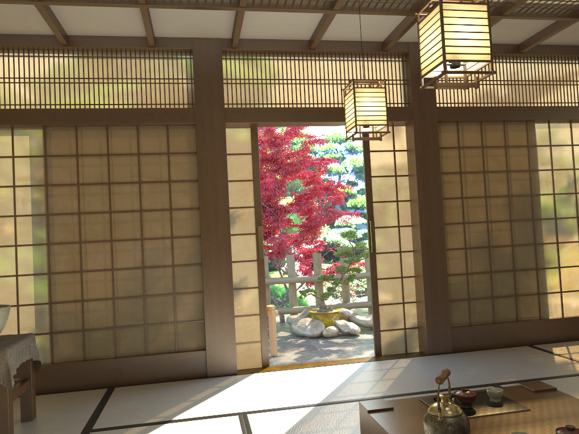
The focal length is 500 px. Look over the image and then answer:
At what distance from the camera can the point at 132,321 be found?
4364 mm

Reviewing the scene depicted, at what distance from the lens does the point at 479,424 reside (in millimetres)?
2148

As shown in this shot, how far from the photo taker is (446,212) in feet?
16.2

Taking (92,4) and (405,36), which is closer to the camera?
(92,4)

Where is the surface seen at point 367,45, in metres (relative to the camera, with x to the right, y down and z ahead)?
(0.74, -1.63, 4.78)

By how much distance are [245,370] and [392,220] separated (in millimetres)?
1997

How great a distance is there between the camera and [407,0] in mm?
3972

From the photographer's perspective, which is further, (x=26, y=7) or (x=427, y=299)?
(x=427, y=299)

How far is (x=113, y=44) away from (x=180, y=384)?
295cm

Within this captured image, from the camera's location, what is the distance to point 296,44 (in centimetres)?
465

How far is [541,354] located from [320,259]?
3.48m

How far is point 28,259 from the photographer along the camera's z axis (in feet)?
13.9

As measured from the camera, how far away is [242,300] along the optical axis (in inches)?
183

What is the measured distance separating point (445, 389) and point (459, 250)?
166 centimetres

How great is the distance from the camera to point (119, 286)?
4.36 metres

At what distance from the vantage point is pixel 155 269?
14.5ft

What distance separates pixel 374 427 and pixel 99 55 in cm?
380

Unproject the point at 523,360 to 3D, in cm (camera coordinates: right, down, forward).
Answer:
(203, 124, 437)

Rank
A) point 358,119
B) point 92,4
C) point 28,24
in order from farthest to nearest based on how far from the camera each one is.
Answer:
point 28,24 → point 92,4 → point 358,119

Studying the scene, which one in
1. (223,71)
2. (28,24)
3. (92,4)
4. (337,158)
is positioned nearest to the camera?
(92,4)

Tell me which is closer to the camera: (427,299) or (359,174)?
(427,299)

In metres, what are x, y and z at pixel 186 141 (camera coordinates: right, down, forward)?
(-0.92, -0.68, 4.52)

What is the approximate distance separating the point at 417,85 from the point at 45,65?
11.1 feet
